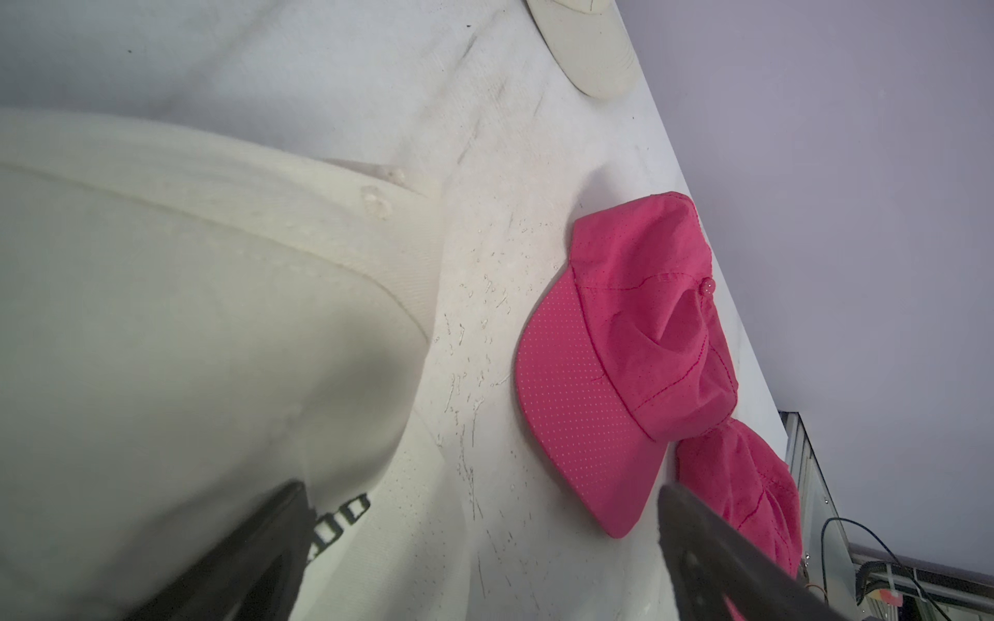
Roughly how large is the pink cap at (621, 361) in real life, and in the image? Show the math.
Physical span ≈ 22.2 cm
Endpoints: (592, 214), (648, 496)
Apparent span = √((648 − 592)² + (496 − 214)²) = 288 px
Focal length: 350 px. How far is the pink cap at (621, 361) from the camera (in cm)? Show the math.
Distance = focal length × physical span ÷ apparent span = 350 × 22.2 ÷ 288 = 27.0 cm
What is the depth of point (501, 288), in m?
0.236
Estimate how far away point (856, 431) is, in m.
0.551
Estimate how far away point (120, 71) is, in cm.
13.5
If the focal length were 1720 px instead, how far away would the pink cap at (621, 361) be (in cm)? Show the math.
Distance = focal length × physical span ÷ apparent span = 1720 × 22.2 ÷ 288 = 132.6 cm
